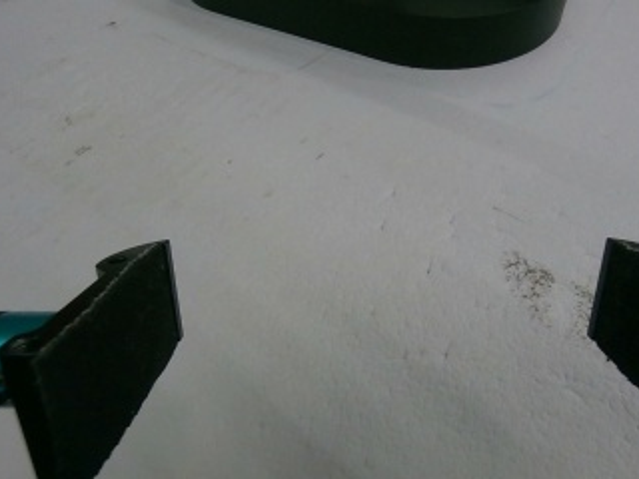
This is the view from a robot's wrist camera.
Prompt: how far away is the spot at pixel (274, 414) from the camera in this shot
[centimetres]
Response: 13.7cm

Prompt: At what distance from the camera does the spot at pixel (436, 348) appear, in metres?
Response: 0.144m

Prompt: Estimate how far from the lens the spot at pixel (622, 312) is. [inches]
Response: 3.3in

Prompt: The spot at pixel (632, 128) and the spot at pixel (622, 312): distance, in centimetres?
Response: 15.8cm

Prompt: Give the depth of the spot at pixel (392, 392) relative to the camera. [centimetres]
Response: 13.7cm

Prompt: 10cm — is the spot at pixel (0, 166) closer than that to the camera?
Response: nope

